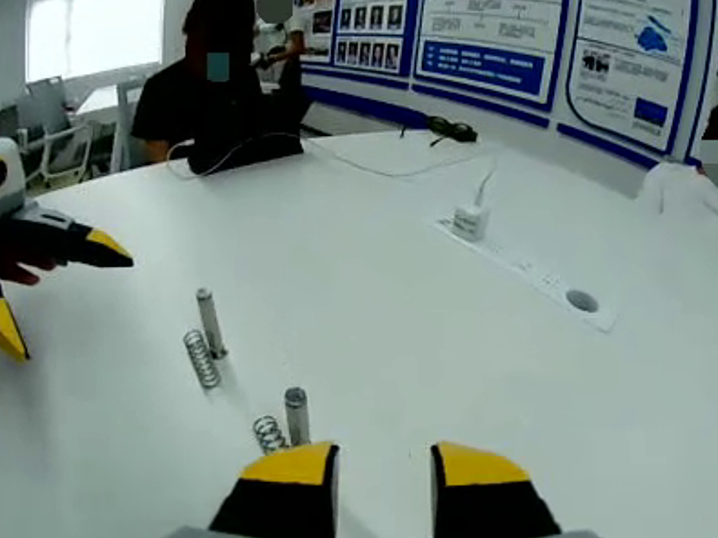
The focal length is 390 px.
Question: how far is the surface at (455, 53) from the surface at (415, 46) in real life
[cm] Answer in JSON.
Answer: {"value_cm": 41.4}

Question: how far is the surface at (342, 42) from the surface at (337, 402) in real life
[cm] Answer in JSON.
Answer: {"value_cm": 377.7}

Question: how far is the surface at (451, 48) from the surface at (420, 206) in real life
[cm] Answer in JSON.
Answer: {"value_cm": 232.9}

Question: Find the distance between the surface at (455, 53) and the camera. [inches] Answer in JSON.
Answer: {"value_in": 90.1}

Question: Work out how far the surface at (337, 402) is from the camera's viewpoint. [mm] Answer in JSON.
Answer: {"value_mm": 247}

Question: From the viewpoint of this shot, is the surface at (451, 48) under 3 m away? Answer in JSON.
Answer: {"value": true}

